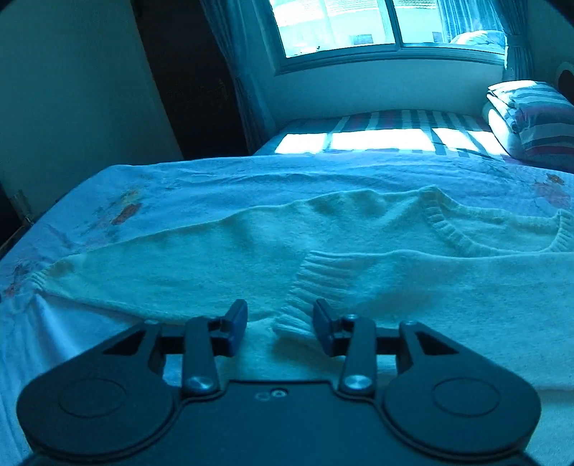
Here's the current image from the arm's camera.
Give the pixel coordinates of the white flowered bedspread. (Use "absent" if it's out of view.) 179,186
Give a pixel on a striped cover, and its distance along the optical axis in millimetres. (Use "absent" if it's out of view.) 377,125, 1294 mm
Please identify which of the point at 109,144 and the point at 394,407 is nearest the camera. The point at 394,407
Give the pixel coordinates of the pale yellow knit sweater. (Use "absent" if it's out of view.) 377,244
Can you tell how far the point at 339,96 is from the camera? 1547 mm
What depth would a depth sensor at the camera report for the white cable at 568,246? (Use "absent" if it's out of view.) absent
